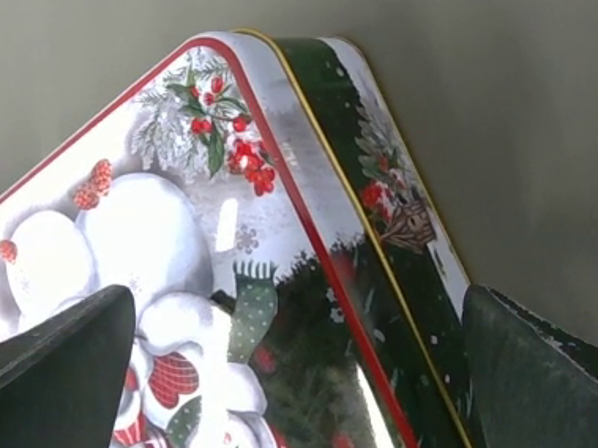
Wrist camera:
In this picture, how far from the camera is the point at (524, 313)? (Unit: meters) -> About 0.121 m.
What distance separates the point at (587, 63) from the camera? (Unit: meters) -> About 0.147 m.
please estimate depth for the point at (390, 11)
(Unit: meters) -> About 0.176 m.
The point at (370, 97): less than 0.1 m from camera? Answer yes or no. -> No.
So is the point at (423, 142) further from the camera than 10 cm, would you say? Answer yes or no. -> Yes.
